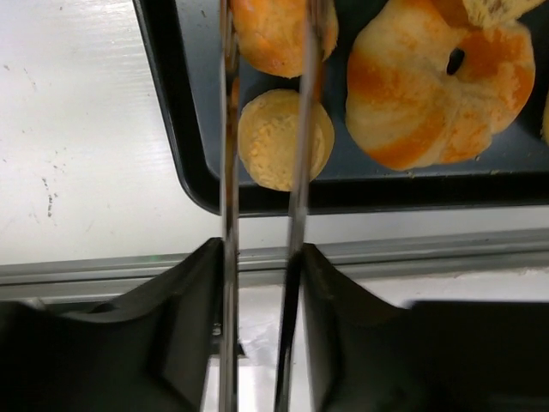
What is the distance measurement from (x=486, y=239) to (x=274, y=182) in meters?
0.208

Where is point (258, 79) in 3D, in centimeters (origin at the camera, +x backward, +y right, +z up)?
(-21.8, -1.0, 8.4)

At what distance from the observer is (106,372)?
5.5cm

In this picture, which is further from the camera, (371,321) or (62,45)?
(62,45)

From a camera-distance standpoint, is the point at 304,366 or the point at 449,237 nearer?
the point at 449,237

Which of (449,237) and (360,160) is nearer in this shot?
(360,160)

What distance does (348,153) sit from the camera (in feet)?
0.813

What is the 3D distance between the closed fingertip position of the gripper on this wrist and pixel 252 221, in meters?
0.138

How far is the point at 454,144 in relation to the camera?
0.197 meters

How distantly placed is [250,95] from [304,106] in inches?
1.77

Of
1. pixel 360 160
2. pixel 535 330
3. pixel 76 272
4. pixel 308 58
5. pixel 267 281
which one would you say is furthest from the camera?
pixel 76 272

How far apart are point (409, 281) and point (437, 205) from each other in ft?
0.324

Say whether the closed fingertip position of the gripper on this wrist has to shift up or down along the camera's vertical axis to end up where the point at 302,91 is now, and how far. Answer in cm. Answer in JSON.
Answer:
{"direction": "up", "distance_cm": 8.7}

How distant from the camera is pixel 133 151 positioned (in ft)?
0.825

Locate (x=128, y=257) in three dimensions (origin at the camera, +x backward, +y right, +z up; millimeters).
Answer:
(-318, -139, -46)

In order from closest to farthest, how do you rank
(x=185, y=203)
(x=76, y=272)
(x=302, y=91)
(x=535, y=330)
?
(x=535, y=330)
(x=302, y=91)
(x=185, y=203)
(x=76, y=272)

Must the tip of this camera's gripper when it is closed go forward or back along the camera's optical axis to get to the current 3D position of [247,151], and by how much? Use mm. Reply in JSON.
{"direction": "forward", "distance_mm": 63}

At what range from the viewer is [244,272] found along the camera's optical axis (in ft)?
1.065

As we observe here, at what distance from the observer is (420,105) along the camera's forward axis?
0.181 metres

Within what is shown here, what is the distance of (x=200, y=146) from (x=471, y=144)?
0.582 ft

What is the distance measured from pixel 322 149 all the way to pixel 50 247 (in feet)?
0.886

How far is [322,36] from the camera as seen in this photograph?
0.568 feet

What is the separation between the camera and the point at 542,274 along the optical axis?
0.308 m

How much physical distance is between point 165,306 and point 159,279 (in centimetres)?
2.2

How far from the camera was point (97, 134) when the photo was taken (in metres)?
0.244

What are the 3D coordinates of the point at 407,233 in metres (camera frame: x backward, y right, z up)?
(-0.294, 0.117, -0.022)

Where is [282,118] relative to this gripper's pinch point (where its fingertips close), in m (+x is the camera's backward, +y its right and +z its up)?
(-0.048, 0.011, 0.070)
